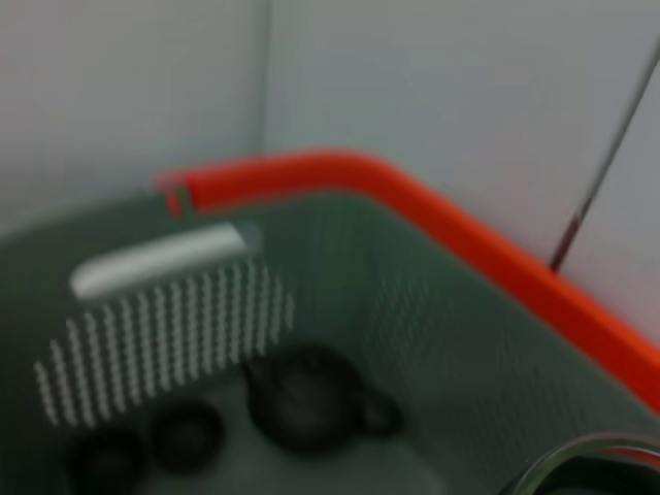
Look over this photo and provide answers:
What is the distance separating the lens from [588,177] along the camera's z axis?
1.085 ft

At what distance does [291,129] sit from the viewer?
634mm

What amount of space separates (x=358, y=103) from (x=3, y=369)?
322 millimetres

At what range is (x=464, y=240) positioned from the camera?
34.8 centimetres

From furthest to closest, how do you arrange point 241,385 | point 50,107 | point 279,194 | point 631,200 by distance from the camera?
point 50,107
point 241,385
point 279,194
point 631,200

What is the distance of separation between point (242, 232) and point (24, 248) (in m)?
0.124

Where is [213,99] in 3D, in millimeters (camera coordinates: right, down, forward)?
(-130, -158, 663)

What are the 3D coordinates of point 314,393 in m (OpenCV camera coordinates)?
(-0.015, 0.096, 0.414)

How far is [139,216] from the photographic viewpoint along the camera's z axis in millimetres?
321

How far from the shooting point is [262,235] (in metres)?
0.382

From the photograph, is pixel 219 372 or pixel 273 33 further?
pixel 273 33

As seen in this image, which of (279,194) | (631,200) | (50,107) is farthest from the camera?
(50,107)

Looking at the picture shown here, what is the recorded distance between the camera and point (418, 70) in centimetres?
44.1

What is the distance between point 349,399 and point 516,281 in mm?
153

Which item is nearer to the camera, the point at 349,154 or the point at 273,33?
the point at 349,154

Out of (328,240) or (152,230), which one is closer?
(152,230)

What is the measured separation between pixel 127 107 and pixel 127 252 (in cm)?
35.4

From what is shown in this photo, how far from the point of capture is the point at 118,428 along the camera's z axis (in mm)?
409

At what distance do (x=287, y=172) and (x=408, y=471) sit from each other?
0.720 ft

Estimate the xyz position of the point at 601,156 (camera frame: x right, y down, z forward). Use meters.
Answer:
(0.135, -0.047, 0.322)

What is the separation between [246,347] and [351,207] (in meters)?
0.130

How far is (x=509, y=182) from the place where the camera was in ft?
1.250

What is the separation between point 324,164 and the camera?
0.377m
